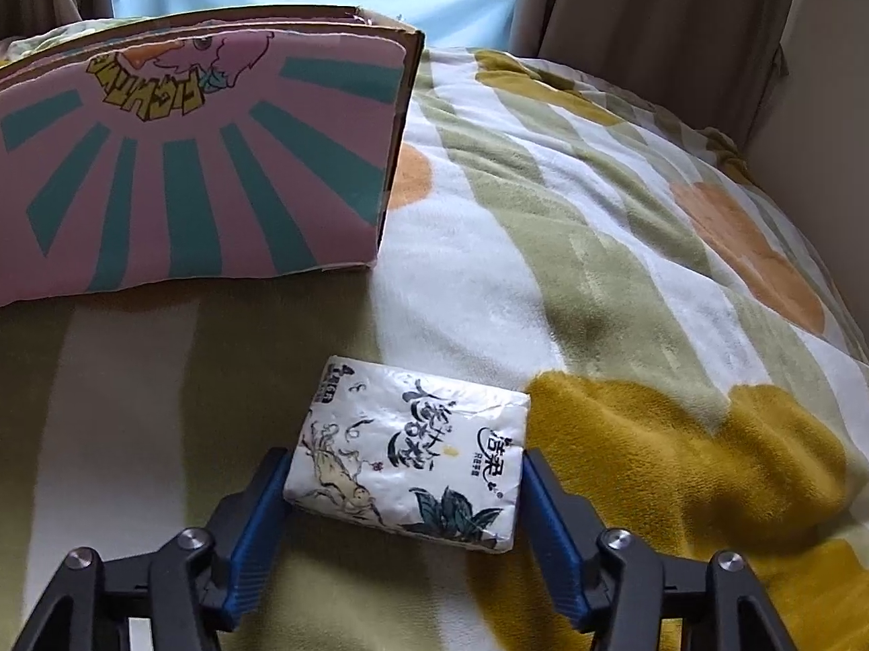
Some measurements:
<question>The white tissue pack: how wide, in centimeters? Roughly is fine.</question>
<answer>6 centimetres</answer>
<question>Find the distance between the soft blanket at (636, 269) and the camera. (in centimeters) Roughly is fine.</question>
<answer>18 centimetres</answer>
<question>Let me know the depth of the white tissue pack. (in centimeters) Roughly is fine.</question>
<answer>11 centimetres</answer>
